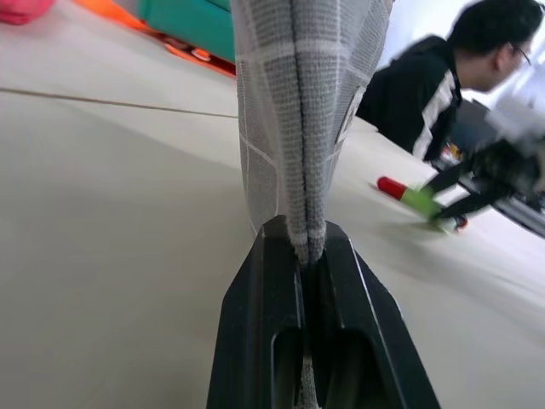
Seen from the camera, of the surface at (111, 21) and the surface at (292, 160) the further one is the surface at (111, 21).
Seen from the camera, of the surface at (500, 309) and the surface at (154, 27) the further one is the surface at (154, 27).
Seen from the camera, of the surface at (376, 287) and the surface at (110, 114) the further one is the surface at (110, 114).
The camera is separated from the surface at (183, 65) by 0.459m.
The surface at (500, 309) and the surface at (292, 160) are 0.288m apart.
